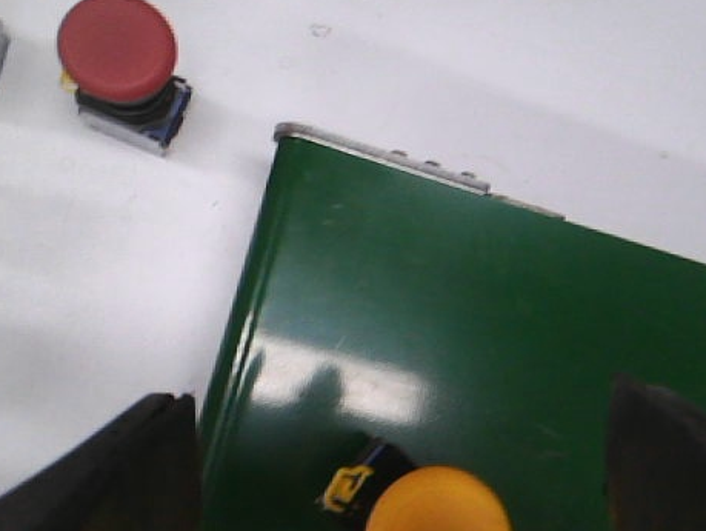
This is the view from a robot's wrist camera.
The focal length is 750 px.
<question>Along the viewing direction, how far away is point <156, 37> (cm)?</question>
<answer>About 26.3 cm.</answer>
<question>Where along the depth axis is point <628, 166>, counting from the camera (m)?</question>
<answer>About 0.370 m.</answer>
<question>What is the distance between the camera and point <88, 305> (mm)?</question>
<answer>About 320 mm.</answer>
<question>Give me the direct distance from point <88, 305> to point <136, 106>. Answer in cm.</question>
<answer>About 8.7 cm.</answer>
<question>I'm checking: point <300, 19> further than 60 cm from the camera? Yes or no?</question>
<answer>No.</answer>
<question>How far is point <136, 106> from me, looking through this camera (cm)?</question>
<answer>About 28.6 cm.</answer>
